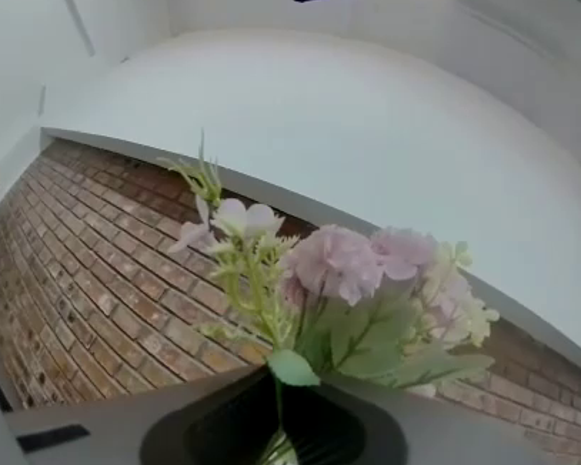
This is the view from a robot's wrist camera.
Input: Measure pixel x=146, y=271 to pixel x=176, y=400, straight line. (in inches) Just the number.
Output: 23.6
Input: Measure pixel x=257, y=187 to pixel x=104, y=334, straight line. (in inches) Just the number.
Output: 22.6
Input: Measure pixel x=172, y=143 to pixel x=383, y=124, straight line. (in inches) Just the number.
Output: 26.1
